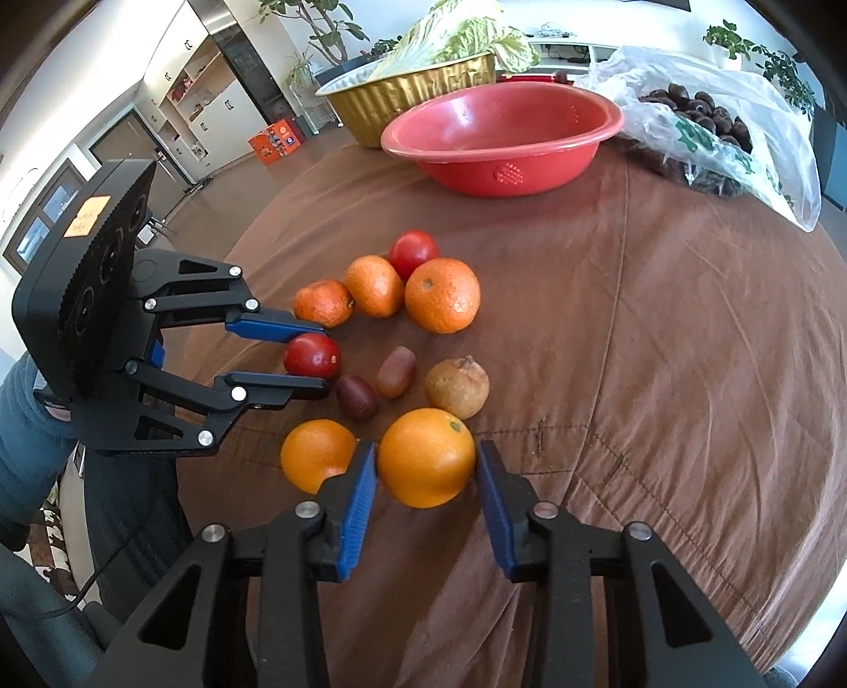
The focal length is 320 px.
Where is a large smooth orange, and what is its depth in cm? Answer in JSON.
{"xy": [427, 452], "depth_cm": 10.9}
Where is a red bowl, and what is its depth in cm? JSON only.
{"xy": [524, 137], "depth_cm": 24.7}
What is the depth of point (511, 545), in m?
0.071
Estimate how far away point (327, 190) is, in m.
0.317
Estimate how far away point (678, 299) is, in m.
0.135
